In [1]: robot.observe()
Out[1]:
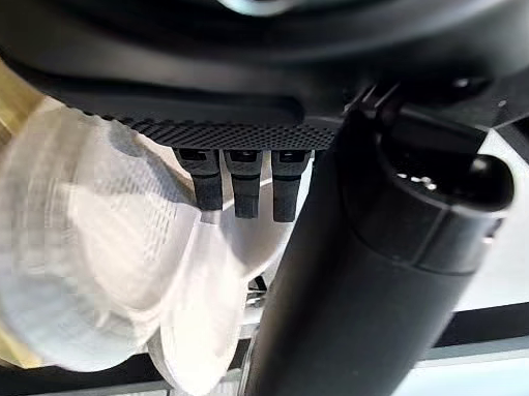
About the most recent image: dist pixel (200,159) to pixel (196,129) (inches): 2.2
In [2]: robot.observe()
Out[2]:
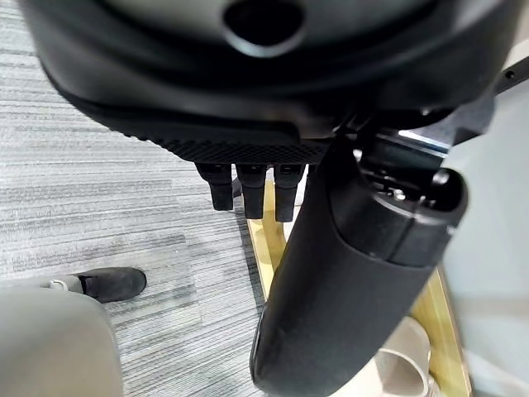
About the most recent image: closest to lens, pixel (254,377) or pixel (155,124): pixel (155,124)
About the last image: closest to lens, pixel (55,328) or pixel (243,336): pixel (55,328)
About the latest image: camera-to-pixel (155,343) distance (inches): 19.9
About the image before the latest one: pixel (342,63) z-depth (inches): 1.9
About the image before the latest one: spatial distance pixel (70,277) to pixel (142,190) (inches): 2.0
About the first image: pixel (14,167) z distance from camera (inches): 3.9
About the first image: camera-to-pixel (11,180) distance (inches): 3.9
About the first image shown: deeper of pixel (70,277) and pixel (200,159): pixel (200,159)
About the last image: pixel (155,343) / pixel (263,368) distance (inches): 21.4
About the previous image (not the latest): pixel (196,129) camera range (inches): 3.2
